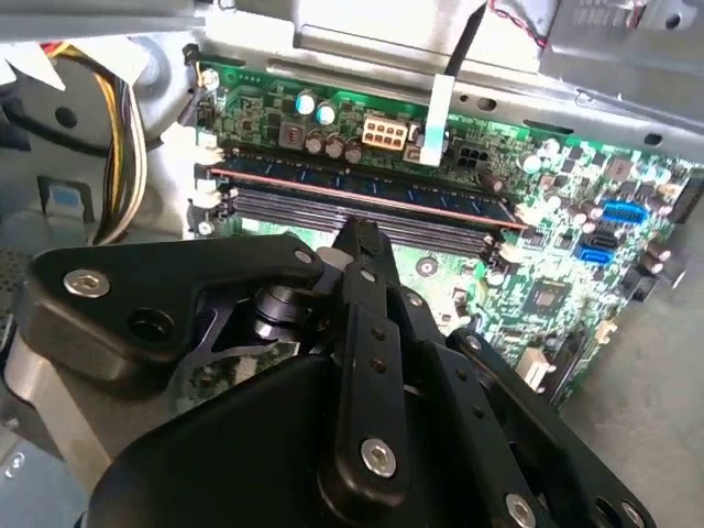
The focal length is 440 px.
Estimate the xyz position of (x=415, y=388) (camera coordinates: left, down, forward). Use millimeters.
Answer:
(-14, 27, 95)

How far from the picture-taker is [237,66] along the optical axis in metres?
0.189

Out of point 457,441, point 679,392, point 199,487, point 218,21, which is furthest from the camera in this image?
point 679,392

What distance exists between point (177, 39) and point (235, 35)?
0.027 m

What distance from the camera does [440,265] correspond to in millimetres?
235

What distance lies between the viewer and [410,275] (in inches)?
9.36

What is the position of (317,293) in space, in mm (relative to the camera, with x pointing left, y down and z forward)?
(8, 8, 109)

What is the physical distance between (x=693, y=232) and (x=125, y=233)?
11.31 inches

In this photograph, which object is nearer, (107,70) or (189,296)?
(189,296)

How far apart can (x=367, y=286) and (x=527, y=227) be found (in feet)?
0.353

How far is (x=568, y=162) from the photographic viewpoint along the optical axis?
0.205 m

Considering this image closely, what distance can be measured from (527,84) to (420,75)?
5.0cm

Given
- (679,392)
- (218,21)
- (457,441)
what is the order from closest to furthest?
(457,441) < (218,21) < (679,392)

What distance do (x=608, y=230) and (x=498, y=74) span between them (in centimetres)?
9.9

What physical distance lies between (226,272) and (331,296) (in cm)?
3.1

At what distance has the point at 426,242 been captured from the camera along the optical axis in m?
0.222

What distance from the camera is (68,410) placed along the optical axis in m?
0.062

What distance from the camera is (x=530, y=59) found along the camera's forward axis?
0.647ft

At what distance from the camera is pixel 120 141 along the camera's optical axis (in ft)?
0.663

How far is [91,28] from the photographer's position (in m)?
0.104

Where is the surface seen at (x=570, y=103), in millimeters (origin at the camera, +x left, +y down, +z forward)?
(-103, -75, 202)

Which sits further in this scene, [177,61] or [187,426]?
[177,61]

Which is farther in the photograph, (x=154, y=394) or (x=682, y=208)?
(x=682, y=208)
